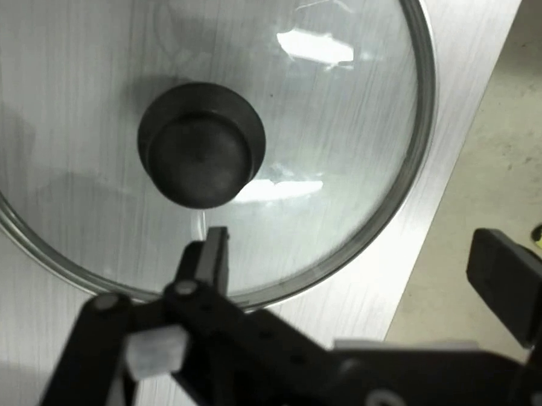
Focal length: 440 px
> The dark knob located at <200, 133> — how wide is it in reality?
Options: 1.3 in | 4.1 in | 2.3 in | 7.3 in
2.3 in
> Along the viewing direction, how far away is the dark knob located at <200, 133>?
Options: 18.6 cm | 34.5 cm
18.6 cm
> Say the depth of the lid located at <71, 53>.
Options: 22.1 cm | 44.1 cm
22.1 cm
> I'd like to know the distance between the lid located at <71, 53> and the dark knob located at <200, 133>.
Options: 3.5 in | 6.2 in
3.5 in
